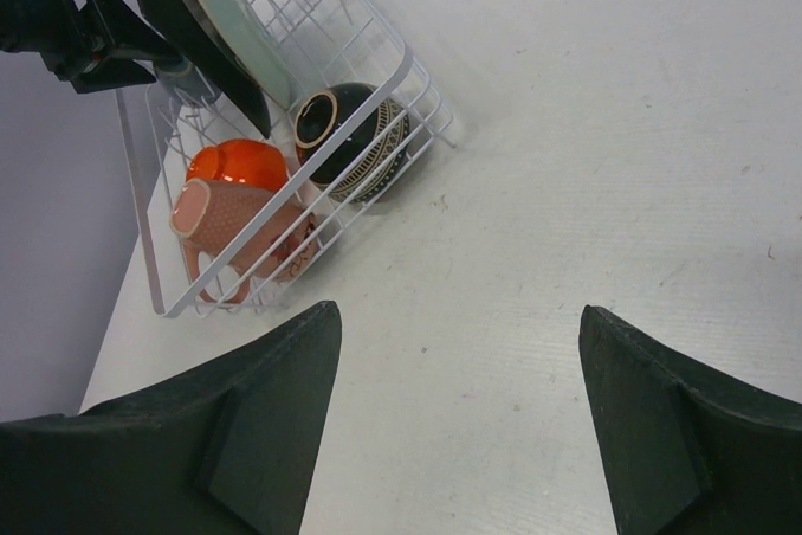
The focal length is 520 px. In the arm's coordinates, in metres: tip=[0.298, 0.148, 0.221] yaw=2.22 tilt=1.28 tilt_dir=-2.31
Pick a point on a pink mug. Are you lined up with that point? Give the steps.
Pink mug: pixel (217, 206)
Where the gripper would land if lowered vertically: (641, 379)
Error right in the picture ~ -0.291 m
Error up in the picture ~ 0.141 m
Picture right, in the arm's axes = (cos(yaw), sin(yaw)) = (cos(2.22), sin(2.22)) = (-0.605, 0.797)
Picture up, in the arm's axes = (-sin(yaw), cos(yaw)) = (-0.797, -0.605)
Move = error right * picture right + error up * picture up = -0.291 * (-0.605, 0.797) + 0.141 * (-0.797, -0.605) = (0.064, -0.317) m
Target = tip + move = (0.298, 0.148) + (0.064, -0.317) = (0.362, -0.169) m
Length of the move = sqrt(0.064**2 + (-0.317)**2) = 0.323 m
Lined up (within 0.02 m)? 0.323 >= 0.02, so no
